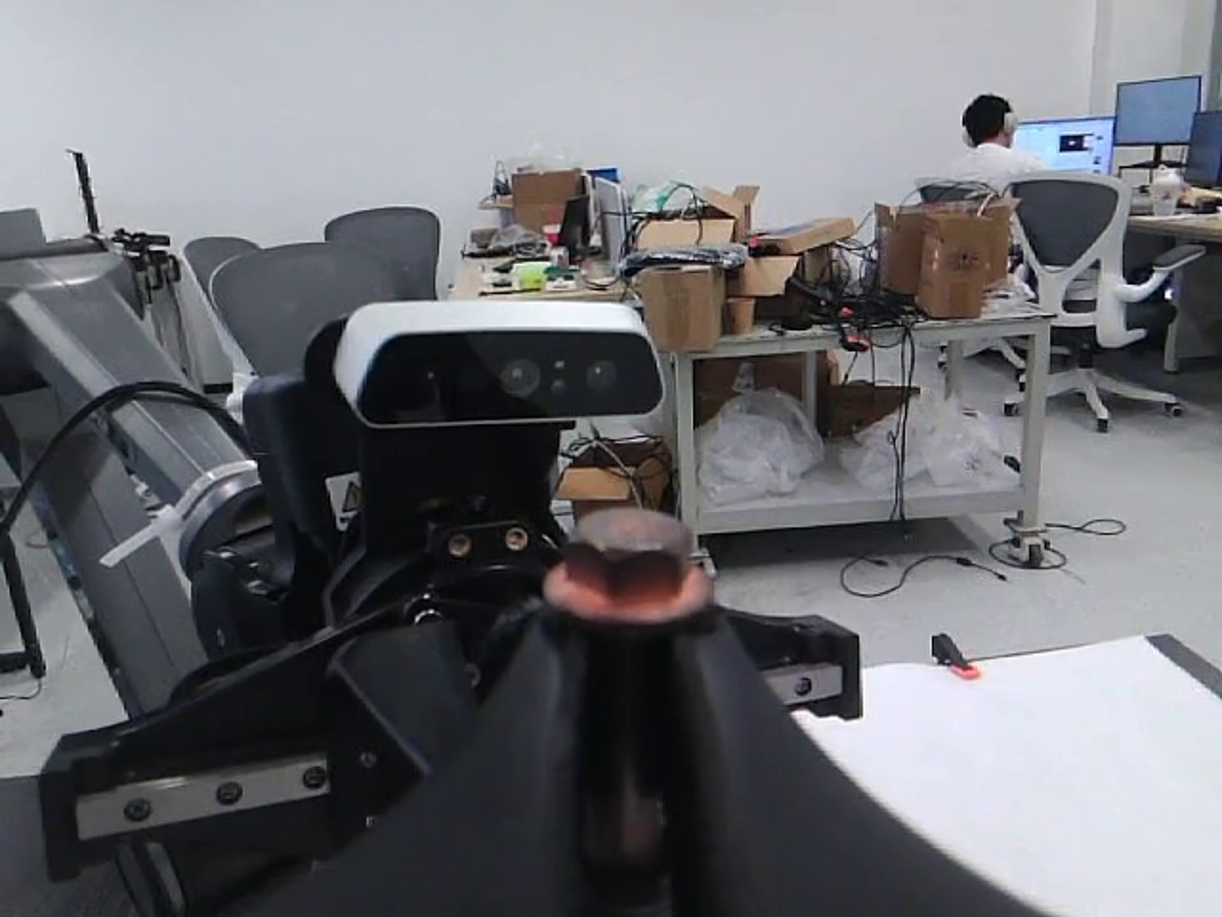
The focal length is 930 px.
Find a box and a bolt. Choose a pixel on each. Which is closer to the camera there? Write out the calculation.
Box: pixel (684, 295), depth ≈ 223.0 cm
Bolt: pixel (231, 791), depth ≈ 17.2 cm
Comparison: 17.2 < 223.0
Answer: bolt
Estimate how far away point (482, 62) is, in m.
3.92
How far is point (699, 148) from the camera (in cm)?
411.7
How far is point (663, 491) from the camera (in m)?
2.57
